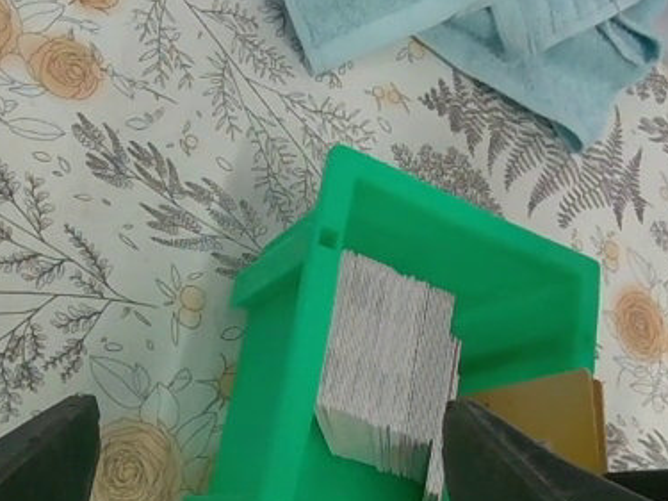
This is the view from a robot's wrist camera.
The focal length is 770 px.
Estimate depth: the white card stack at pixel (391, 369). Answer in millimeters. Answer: Its depth is about 249 millimeters.
